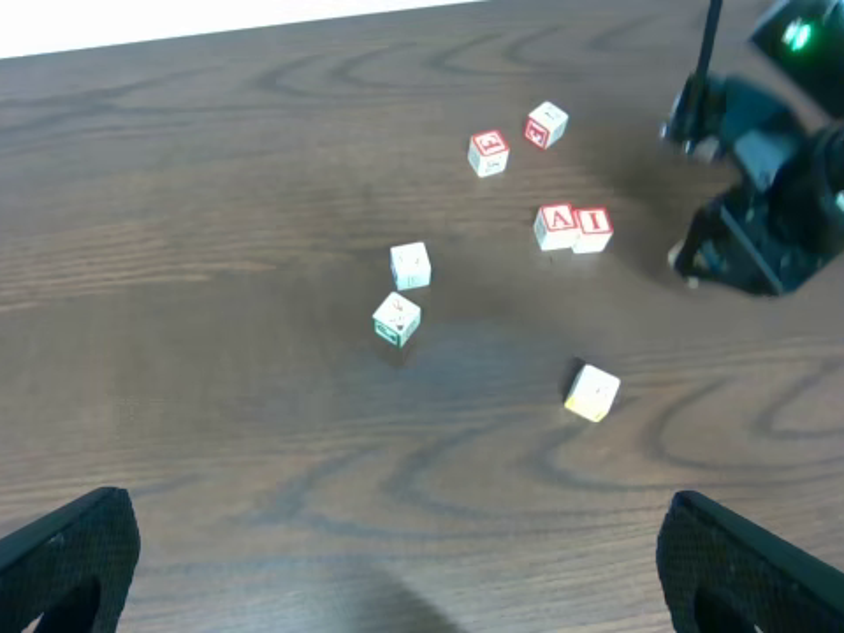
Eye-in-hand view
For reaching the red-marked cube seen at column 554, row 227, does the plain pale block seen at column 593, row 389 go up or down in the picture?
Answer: Up
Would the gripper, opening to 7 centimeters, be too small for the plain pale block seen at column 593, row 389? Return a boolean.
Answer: False
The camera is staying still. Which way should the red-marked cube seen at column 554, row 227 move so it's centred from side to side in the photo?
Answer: Left
